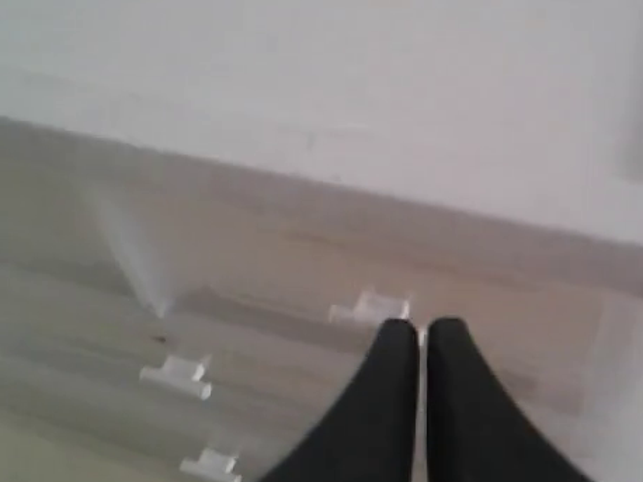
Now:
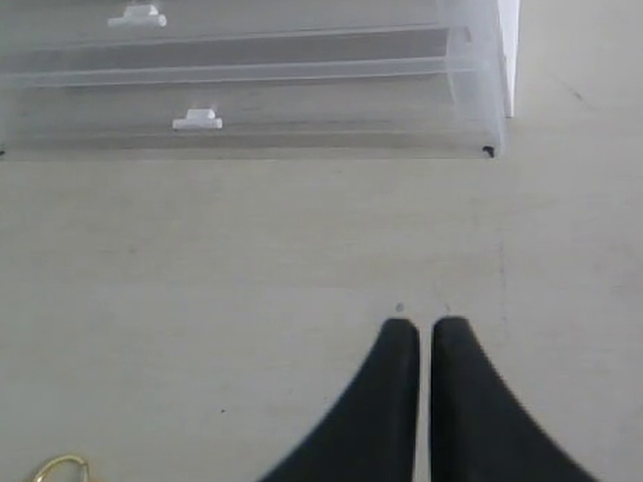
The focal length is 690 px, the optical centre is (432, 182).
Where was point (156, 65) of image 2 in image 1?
[181, 408]
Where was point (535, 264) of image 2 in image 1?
out of view
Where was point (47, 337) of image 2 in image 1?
out of view
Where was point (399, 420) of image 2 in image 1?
on the gripper
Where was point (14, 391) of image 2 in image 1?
out of view
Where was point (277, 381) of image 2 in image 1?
out of view
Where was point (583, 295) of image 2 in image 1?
out of view
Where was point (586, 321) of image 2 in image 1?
out of view
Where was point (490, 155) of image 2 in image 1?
out of view
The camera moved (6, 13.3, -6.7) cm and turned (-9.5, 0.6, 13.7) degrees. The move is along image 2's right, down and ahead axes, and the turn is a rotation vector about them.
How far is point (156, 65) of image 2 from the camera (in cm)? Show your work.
Same point in image 1: (181, 408)
Lens distortion: small
Corrected for the turn = (181, 408) rotated by (9.5, -0.6, -13.7) degrees = (229, 339)
Parallax in y = 339 - 65 = 274 px
Pixels from centre = 339 - 182 = 157 px
Depth = (focal length · move down - pixels from centre · move ahead) / parallax = (690 · 13.3 - 157 · (-6.7)) / 274 = (9177 - (-1051.9)) / 274 = 10228.9 / 274 = 37.3 cm
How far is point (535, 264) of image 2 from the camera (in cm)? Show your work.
Same point in image 1: out of view, so can't triangulate
Estimated depth ≈ 34.8 cm
